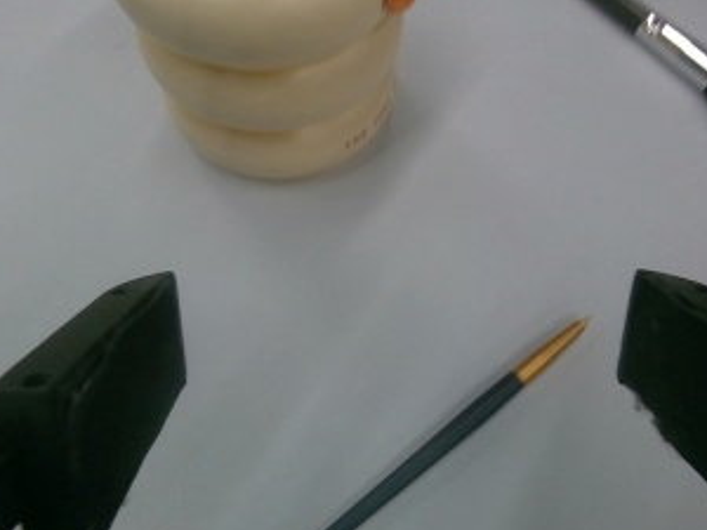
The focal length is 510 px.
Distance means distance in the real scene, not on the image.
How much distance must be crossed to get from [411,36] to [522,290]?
14.4 cm

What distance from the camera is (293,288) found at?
8.19 inches

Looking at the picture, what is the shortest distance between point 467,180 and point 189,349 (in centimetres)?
13.9

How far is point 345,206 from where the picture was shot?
22.3cm

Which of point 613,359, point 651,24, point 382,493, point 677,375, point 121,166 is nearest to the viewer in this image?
point 677,375

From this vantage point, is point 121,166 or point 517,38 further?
point 517,38

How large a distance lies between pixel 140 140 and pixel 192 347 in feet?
0.337

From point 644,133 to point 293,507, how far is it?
22.7cm

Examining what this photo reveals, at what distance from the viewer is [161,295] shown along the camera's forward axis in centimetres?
8.5

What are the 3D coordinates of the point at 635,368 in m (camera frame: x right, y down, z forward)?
(0.049, 0.018, 0.090)

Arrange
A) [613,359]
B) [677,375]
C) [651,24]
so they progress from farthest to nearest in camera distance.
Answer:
1. [651,24]
2. [613,359]
3. [677,375]

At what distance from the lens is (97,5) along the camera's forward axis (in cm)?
26.5

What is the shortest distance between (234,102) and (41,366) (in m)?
0.133

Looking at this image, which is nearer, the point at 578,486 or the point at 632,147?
the point at 578,486

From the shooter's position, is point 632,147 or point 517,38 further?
point 517,38

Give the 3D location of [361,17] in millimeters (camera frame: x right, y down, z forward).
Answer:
(2, -74, 153)

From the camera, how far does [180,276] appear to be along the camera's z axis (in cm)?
20.9

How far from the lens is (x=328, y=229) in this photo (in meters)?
0.219

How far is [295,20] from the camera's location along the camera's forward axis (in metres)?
0.145

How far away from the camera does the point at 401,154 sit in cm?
23.4

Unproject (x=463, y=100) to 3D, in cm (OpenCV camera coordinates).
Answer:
(5.3, -8.0, 24.8)

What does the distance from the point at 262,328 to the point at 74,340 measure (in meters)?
0.133

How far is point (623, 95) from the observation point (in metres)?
0.251
